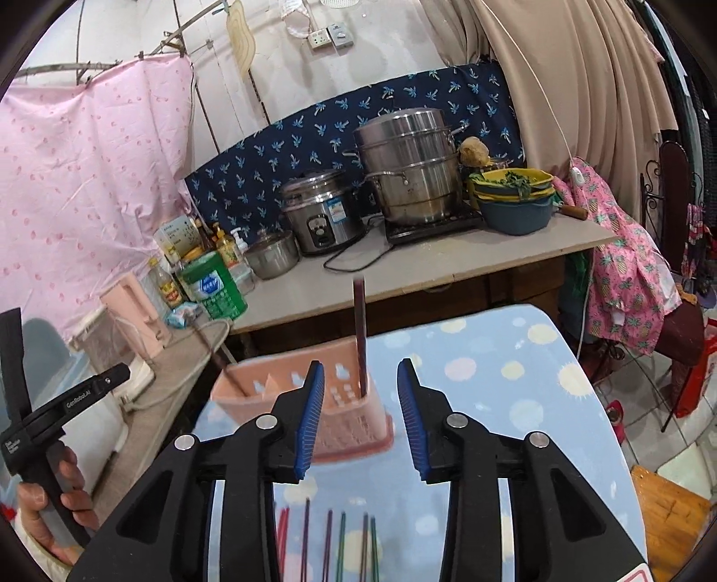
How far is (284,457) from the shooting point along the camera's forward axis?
6.6cm

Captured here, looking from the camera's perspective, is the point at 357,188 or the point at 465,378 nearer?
the point at 465,378

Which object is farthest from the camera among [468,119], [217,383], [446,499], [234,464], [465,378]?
[468,119]

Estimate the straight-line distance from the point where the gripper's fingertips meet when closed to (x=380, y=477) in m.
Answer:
0.238

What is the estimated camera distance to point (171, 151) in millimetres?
875

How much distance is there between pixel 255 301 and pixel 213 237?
51.0 centimetres

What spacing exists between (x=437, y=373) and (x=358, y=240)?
634 mm

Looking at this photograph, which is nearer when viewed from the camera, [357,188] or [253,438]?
[253,438]

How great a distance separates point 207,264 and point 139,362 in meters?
0.324

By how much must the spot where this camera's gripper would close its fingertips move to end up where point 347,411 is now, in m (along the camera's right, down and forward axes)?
(-0.014, 0.078, 0.145)

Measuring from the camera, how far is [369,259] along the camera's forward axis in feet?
2.539

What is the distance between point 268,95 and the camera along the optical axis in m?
0.921

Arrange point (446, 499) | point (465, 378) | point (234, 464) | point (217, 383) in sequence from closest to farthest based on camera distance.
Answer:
point (234, 464) → point (446, 499) → point (217, 383) → point (465, 378)

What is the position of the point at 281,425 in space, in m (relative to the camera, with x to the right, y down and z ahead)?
(-0.024, 0.038, 0.076)

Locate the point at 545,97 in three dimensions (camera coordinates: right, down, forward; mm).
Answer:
(655, -718, 612)

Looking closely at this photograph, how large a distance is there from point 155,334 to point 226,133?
949mm

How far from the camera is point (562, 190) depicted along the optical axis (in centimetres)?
74.8

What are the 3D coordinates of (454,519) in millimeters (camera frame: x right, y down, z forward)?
(21, 49, 45)

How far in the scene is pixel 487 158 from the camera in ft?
2.431

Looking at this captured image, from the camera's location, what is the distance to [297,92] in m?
0.922

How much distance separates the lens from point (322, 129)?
916 mm

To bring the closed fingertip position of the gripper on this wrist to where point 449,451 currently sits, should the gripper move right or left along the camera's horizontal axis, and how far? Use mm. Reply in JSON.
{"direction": "right", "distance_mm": 24}

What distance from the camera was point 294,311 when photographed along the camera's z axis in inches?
25.57

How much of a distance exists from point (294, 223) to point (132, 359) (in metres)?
0.649

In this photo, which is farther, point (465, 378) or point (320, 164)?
point (320, 164)

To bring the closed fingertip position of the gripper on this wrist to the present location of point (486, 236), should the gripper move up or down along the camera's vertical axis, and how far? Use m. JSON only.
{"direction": "up", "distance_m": 0.209}

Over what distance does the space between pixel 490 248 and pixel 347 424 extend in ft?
1.768
